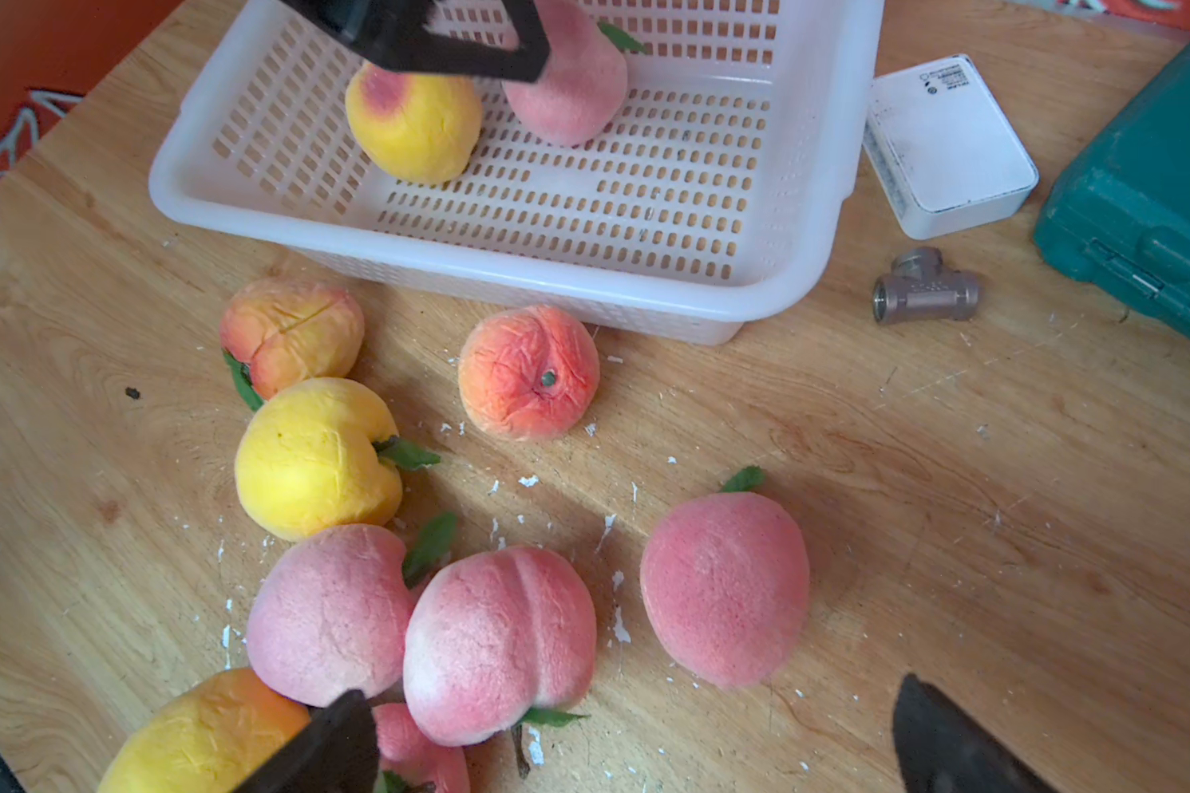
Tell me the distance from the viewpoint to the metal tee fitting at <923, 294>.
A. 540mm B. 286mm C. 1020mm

B

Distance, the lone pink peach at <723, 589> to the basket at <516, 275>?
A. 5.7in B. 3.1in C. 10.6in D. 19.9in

A

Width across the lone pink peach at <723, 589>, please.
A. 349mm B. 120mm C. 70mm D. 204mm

C

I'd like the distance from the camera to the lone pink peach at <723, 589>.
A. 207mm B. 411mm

A

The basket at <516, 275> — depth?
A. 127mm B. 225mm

B

